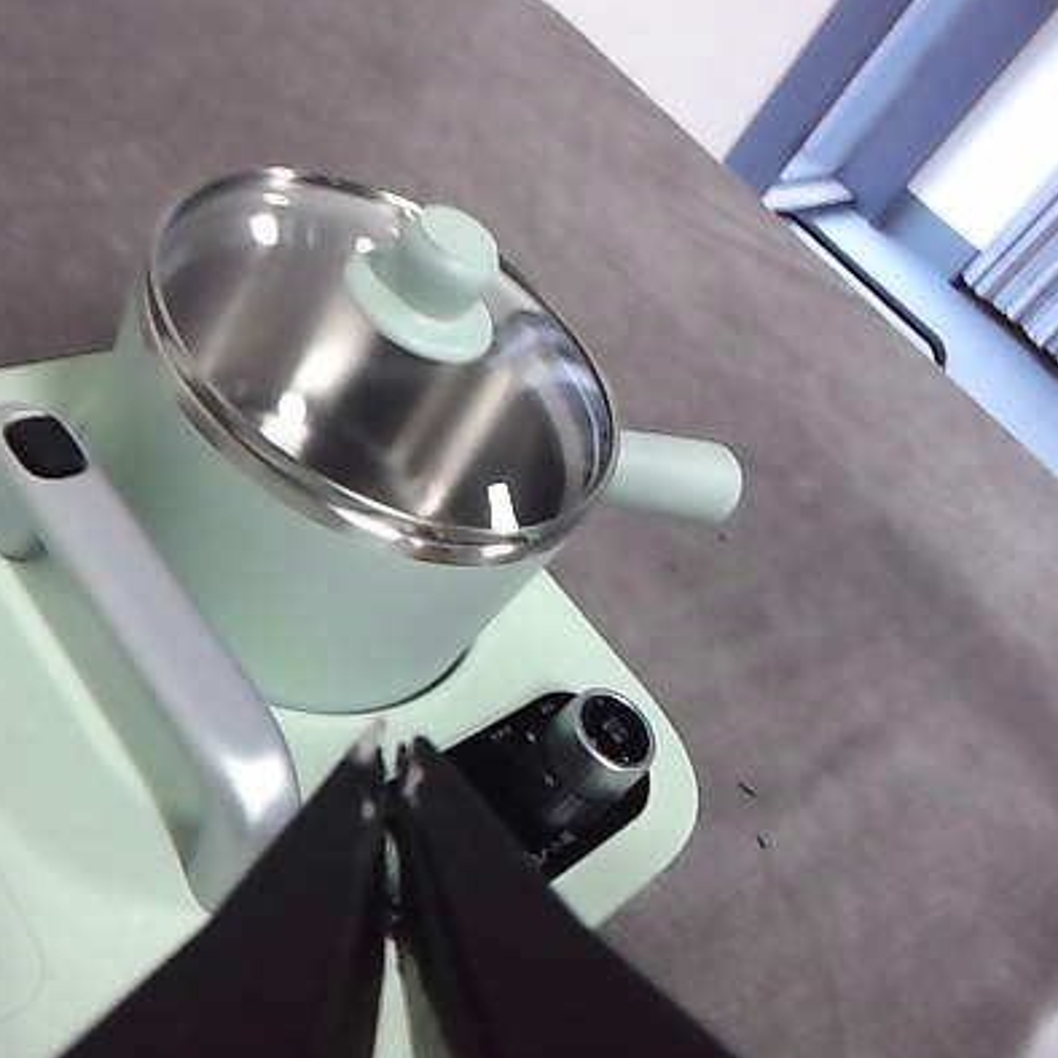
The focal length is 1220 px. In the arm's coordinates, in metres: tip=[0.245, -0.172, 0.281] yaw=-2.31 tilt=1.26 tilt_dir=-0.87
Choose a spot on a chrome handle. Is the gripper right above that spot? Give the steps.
Chrome handle: at (143, 624)
Spot straight below the gripper: below the image
Error right in the image: about -0.015 m
Error up in the image: about 0.123 m
Image right, in the arm's axes = (cos(yaw), sin(yaw)) = (cos(-2.31), sin(-2.31)) = (-0.674, -0.739)
Image up, in the arm's axes = (-sin(yaw), cos(yaw)) = (0.739, -0.674)
Move = error right * image right + error up * image up = -0.015 * (-0.674, -0.739) + 0.123 * (0.739, -0.674) = (0.101, -0.072) m
Goal = tip + move = (0.245, -0.172) + (0.101, -0.072) = (0.346, -0.244) m
Length of the move = sqrt(0.101^2 + (-0.072)^2) = 0.124 m
Lined up (within 0.02 m)? 0.124 >= 0.02, so no
